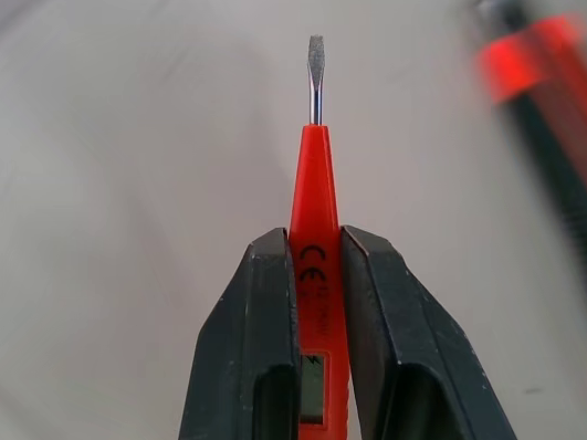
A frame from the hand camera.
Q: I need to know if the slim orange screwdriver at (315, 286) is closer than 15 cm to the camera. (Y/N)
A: Y
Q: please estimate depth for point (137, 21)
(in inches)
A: 5.3 in
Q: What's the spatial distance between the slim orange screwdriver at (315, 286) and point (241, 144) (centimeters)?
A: 5.6 cm
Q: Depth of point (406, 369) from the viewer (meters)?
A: 0.063 m
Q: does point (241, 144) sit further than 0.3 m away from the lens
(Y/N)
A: N
